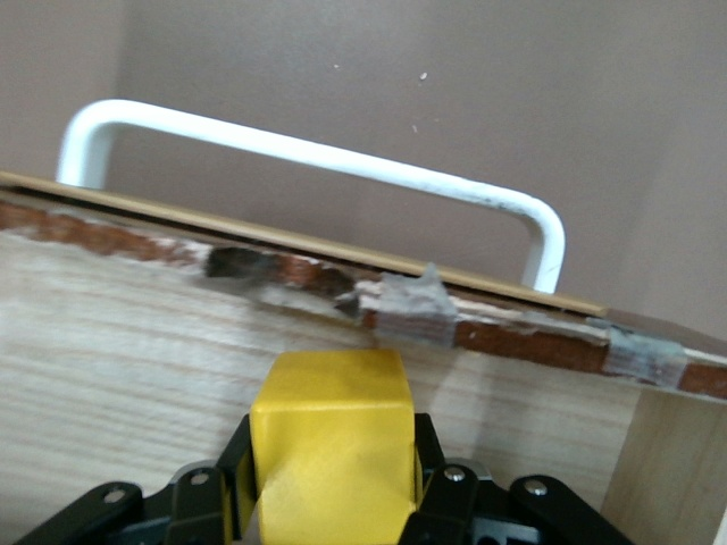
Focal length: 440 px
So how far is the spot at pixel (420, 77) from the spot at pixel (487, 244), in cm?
11.5 cm
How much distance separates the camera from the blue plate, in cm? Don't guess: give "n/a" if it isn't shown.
n/a
